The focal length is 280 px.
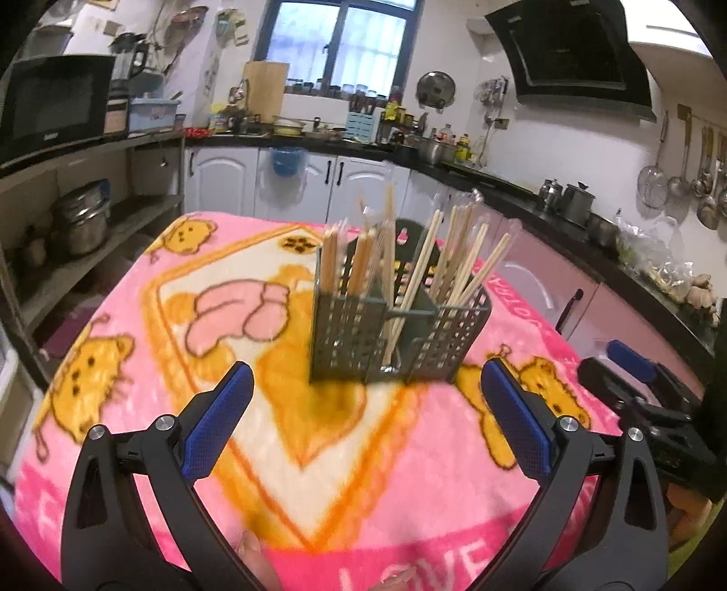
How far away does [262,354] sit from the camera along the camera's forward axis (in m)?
0.30

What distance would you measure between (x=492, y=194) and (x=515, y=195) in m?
0.40

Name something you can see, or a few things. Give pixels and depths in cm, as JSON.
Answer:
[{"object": "grey caddy", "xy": [390, 336], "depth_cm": 28.4}, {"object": "pink blanket", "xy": [136, 318], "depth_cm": 28.4}]

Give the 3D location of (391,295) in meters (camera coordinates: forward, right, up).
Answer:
(0.280, 0.028, -0.006)

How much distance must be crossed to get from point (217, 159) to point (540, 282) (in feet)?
4.94

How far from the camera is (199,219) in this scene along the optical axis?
0.57 meters

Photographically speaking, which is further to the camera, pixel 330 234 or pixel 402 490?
pixel 402 490

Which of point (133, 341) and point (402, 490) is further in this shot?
point (133, 341)

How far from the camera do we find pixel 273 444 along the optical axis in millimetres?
209

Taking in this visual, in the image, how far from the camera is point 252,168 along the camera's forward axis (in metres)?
1.28

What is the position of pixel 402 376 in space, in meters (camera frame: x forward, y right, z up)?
(0.302, 0.044, -0.097)

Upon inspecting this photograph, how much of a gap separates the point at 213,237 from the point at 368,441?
0.51 m

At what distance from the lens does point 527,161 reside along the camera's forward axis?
1239 millimetres

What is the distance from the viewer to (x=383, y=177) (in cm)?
143.0

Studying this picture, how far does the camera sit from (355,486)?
19.1 centimetres

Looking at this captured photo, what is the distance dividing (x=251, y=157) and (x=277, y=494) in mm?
1463

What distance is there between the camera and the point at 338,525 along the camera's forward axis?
157 mm
